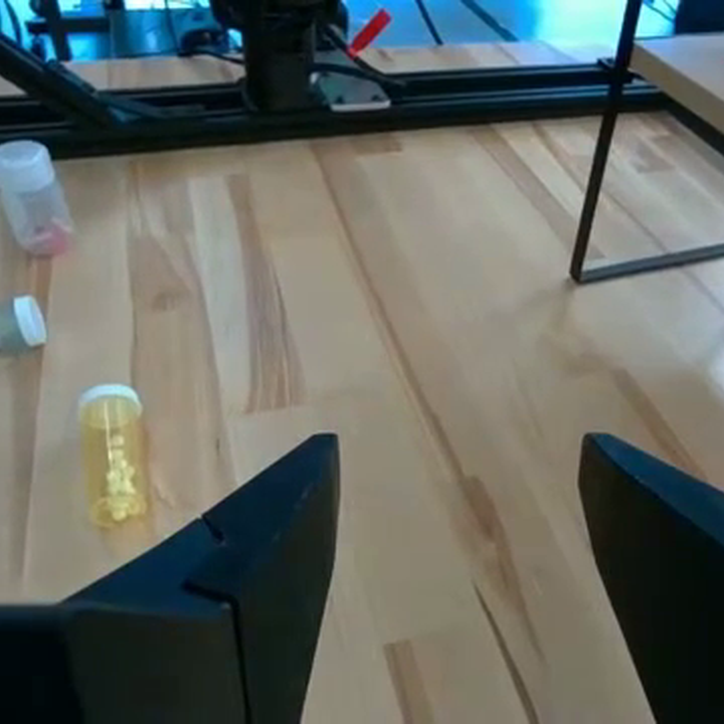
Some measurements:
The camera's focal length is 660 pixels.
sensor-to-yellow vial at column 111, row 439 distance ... 0.298 metres
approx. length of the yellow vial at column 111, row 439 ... 0.063 metres
